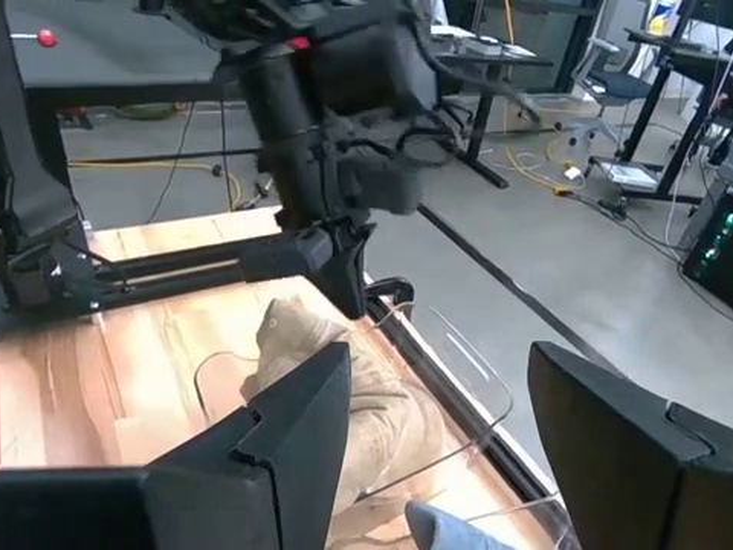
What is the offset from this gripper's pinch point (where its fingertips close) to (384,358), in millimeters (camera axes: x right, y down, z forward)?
(5, 85, 508)

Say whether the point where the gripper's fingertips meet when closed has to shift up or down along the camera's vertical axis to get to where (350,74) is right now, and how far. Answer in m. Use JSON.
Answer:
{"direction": "up", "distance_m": 0.145}

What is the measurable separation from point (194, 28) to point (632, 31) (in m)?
3.32

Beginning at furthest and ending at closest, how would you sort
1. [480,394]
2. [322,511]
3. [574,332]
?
1. [574,332]
2. [480,394]
3. [322,511]

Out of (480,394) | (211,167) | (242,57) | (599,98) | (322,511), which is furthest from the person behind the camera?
(599,98)

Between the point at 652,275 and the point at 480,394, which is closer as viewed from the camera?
the point at 480,394

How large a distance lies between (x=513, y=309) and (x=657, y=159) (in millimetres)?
2189

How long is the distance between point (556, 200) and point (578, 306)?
1.09 metres

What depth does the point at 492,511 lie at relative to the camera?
0.47 meters

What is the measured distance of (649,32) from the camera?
9.228ft

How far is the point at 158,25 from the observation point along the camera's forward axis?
4.060 feet

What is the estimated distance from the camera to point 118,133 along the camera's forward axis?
10.118ft

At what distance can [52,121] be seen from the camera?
2.889ft

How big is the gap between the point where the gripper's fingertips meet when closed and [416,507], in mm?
262

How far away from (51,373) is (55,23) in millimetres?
915

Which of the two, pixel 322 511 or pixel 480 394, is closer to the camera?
pixel 322 511

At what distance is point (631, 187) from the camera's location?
9.874 feet

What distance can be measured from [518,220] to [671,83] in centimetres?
188.3

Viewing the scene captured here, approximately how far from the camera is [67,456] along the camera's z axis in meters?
0.47

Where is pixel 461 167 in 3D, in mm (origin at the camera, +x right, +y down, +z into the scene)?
(647, -722, 3280)

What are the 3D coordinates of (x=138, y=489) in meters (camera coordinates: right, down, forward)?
(-0.016, 0.015, 0.035)

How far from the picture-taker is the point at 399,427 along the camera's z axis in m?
0.41

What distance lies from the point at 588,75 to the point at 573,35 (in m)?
1.34

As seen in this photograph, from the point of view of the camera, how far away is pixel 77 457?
0.47m

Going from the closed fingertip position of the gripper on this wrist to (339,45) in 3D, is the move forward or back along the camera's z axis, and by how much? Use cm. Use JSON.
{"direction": "forward", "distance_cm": 20.3}

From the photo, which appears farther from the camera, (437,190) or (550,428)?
(437,190)

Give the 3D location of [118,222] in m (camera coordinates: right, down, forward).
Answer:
(-1.115, -0.239, 2.308)
